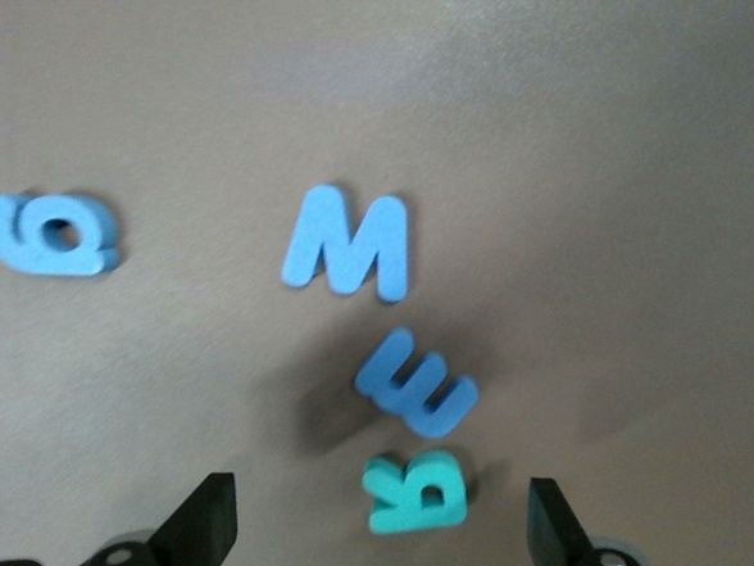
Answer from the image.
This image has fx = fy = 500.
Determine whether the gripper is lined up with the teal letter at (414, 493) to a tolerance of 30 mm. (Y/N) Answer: Y
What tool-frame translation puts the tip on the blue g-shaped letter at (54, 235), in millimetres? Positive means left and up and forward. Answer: [+99, +87, -7]
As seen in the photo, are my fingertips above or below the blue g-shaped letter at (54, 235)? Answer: below
